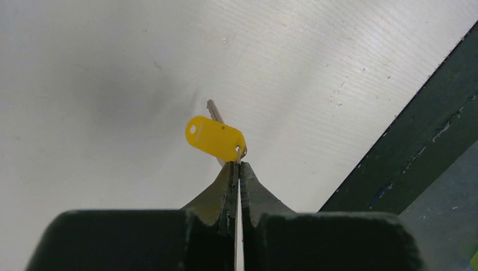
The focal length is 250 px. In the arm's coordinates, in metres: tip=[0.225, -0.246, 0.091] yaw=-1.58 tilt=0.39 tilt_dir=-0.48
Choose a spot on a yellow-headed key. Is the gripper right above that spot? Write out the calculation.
Yellow-headed key: at (211, 136)
Where the gripper would land: (225, 117)
Offset right in the picture ≈ -0.015 m
Offset up in the picture ≈ 0.017 m (as if seen from straight overhead; perspective puts the point's pixel below the landing spot)
Picture right, in the arm's axes = (cos(yaw), sin(yaw)) = (cos(-1.58), sin(-1.58)) = (-0.009, -1.000)
Picture up, in the arm's axes = (-sin(yaw), cos(yaw)) = (1.000, -0.009)
Move = offset right × picture right + offset up × picture up = -0.015 × (-0.009, -1.000) + 0.017 × (1.000, -0.009) = (0.017, 0.015) m
New position = tip + move = (0.225, -0.246) + (0.017, 0.015) = (0.242, -0.231) m
Distance to move = √(0.017² + 0.015²) = 0.023 m
Lined up (within 0.02 m)? 0.023 ≥ 0.02, so no
